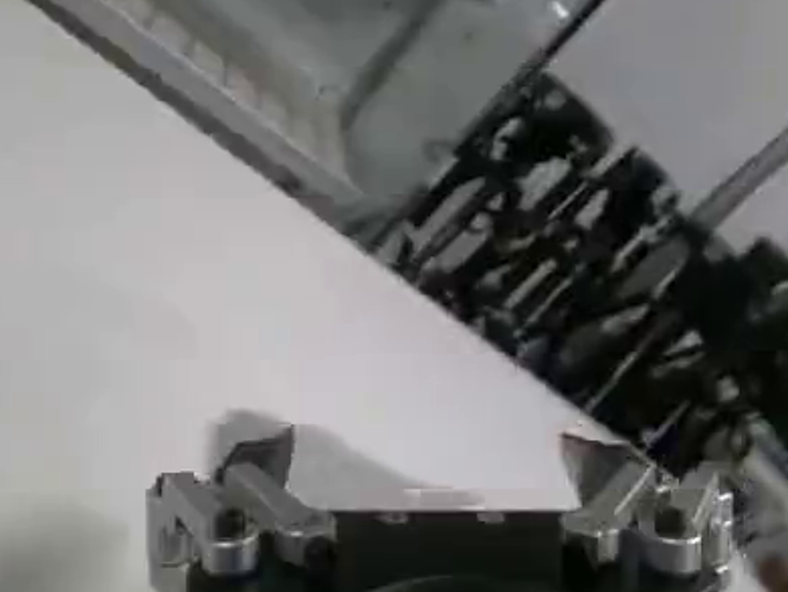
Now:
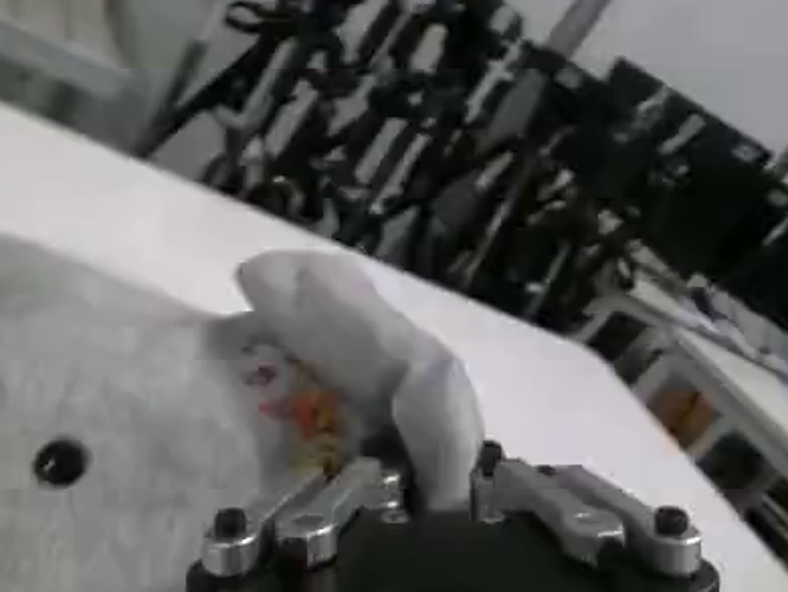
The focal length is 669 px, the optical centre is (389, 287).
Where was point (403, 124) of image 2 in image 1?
[554, 265]
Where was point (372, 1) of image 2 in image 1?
[556, 164]
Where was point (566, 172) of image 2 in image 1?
[694, 334]
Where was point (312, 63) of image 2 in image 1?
[491, 202]
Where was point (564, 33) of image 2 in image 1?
[713, 207]
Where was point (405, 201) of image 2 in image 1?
[538, 327]
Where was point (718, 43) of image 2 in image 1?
out of view
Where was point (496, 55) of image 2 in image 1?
[648, 221]
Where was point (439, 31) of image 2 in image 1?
[603, 195]
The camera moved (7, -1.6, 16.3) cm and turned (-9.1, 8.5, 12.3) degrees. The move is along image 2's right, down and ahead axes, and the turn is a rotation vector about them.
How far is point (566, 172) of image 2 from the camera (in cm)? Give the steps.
In image 1: (694, 334)
Lens distortion: small
Without the rotation = (694, 334) rotated by (9.1, -8.5, -12.3) degrees = (575, 176)
Parallax in x = 575 - 566 = 9 px, too small to triangulate
Depth by eye ≈ 140.1 cm
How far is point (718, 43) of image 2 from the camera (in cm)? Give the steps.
In image 1: out of view, so can't triangulate
Depth by eye ≈ 205.4 cm
